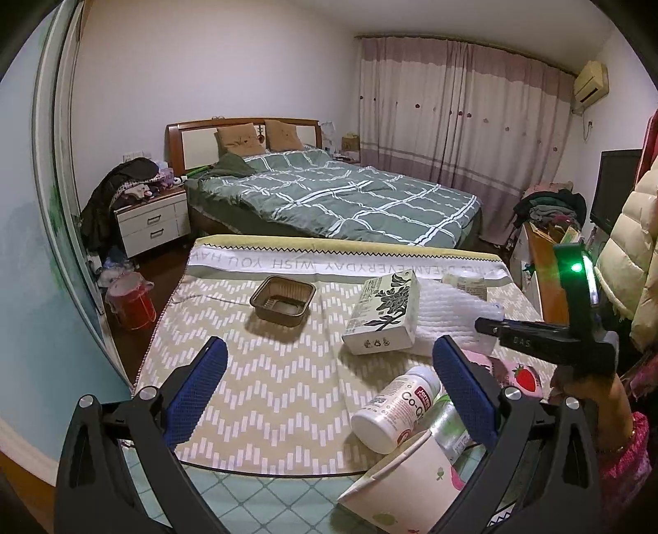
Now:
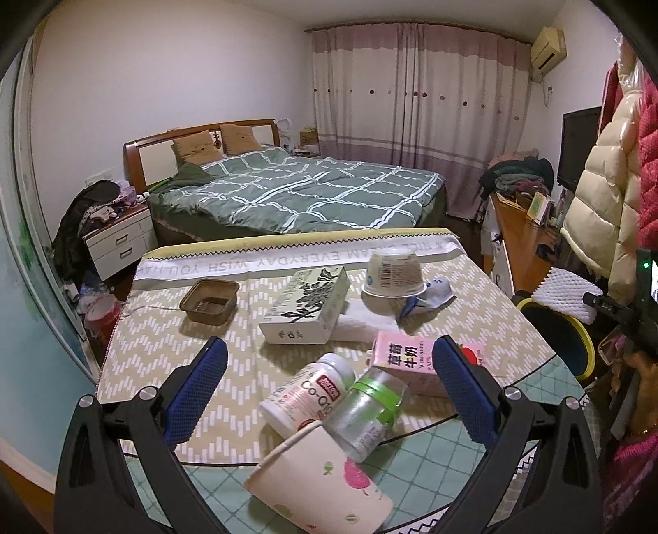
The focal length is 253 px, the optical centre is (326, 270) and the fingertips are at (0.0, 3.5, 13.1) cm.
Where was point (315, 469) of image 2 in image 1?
[430, 476]
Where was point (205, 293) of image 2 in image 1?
[274, 291]
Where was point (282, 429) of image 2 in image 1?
[381, 438]
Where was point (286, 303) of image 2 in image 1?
[366, 313]
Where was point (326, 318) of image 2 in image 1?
[410, 324]
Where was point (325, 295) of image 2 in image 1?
[405, 301]
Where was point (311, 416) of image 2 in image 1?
[409, 426]
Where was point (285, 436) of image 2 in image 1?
[372, 445]
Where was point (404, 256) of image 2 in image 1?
[476, 279]
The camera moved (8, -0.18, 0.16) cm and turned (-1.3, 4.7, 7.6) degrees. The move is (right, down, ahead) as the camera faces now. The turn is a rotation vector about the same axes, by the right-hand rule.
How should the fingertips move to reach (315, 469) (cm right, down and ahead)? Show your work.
Same point in image 1: (430, 476)
Lens distortion: too large to triangulate
Depth ≈ 11.7 cm
Right of the camera ≈ -0.7 cm
Down from the camera ≈ 12.0 cm
From the fingertips = (right, down, depth) - fingertips = (-0.7, 12.0, 11.7) - (0.0, 3.5, 13.1) = (-0.7, 8.5, -1.4) cm
If I closed now, would that point be between the fingertips? no
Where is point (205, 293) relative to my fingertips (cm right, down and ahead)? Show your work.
Same point in image 1: (274, 291)
Lens distortion: too large to triangulate
Depth ≈ 33.2 cm
Right of the camera ≈ -17.3 cm
Down from the camera ≈ 3.3 cm
From the fingertips = (right, down, depth) - fingertips = (-17.3, 3.3, 33.2) - (0.0, 3.5, 13.1) = (-17.3, -0.2, 20.1) cm
If I closed now, would that point be between the fingertips? no
